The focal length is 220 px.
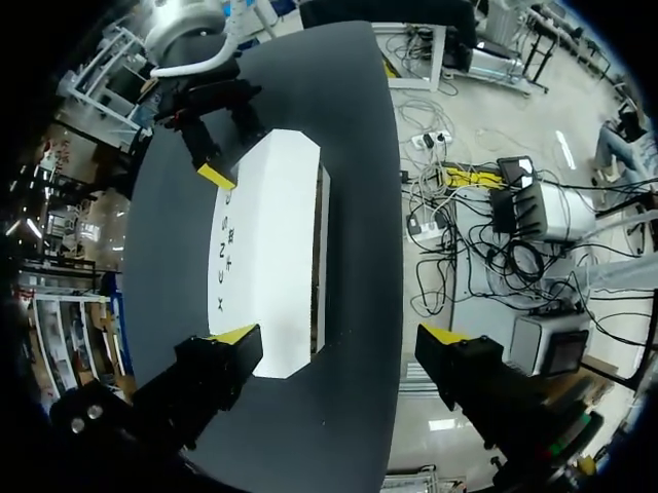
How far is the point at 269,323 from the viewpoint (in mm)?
136

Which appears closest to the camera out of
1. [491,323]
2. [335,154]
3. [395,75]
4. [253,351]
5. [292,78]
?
[253,351]

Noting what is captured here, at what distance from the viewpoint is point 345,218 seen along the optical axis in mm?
242

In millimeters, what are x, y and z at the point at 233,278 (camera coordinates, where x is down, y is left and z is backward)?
(20, 86, -163)

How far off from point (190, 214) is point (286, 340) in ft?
1.012

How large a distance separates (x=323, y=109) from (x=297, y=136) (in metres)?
0.166

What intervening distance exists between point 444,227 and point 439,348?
0.932m

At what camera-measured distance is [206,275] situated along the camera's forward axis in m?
0.286

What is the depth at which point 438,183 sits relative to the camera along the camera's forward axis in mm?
927

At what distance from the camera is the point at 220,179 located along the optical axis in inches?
6.70

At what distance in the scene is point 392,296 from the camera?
221 millimetres

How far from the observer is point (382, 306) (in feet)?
0.730

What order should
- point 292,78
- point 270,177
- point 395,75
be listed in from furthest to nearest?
point 395,75 > point 292,78 > point 270,177

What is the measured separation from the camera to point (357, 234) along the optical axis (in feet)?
0.778

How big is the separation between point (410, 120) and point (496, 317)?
1114mm

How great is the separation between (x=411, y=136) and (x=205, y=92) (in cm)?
113.3

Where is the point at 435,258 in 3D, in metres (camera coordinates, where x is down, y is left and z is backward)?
(0.019, -0.438, -0.913)

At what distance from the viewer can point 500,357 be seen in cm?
6.6

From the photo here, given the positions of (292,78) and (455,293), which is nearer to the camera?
(292,78)

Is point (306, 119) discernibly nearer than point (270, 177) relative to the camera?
No

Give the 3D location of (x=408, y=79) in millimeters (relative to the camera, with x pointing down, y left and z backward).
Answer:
(-1122, -451, -998)

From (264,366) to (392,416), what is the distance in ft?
0.601

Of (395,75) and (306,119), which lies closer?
(306,119)
